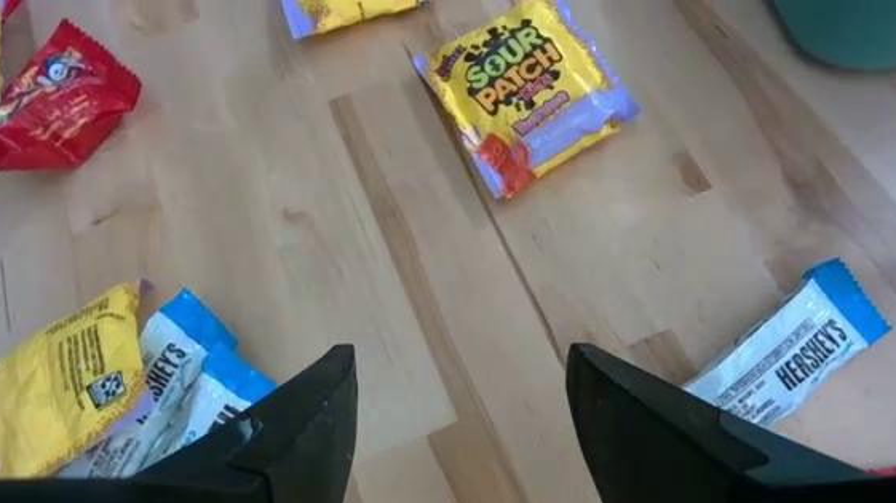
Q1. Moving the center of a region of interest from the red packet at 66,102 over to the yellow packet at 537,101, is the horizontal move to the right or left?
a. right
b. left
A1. a.

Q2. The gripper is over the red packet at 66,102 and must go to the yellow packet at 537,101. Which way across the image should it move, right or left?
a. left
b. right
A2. b.

